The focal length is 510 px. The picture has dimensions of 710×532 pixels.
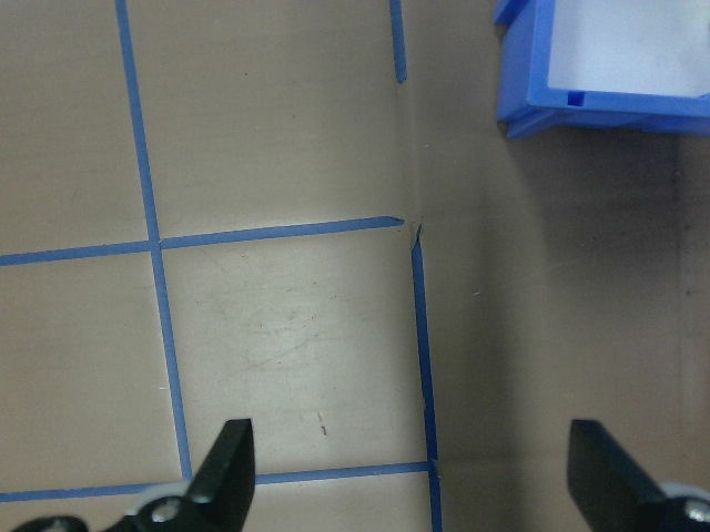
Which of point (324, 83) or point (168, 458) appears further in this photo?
point (168, 458)

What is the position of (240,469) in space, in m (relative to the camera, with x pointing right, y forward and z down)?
(-0.030, 0.129, 0.051)

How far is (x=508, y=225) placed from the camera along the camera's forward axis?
47.3 cm

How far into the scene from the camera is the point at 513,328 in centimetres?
48.4

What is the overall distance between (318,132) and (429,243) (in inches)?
5.66

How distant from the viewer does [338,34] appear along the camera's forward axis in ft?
1.496

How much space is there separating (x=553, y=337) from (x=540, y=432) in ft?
0.312

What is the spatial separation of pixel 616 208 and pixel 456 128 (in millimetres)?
164

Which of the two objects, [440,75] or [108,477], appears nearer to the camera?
[440,75]

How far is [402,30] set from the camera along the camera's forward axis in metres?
0.454

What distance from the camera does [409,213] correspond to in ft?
1.553

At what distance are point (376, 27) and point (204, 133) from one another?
18.2 cm

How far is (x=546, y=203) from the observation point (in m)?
0.469

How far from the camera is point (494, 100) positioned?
0.459m

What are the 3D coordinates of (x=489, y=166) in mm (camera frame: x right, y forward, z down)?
(118, 467, -91)

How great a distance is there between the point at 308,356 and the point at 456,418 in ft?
0.508

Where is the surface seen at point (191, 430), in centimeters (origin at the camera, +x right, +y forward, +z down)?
(-16.6, 50.6, 16.2)

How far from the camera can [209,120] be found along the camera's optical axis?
18.44 inches

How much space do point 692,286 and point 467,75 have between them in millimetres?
285

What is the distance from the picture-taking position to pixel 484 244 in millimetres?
475
